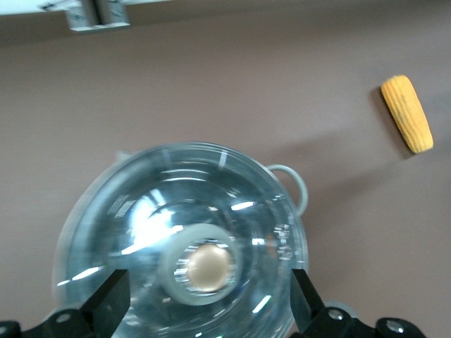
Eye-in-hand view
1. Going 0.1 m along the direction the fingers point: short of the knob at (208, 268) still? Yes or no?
no
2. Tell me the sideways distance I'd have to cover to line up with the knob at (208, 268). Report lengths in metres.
Probably 0.004 m to the left.
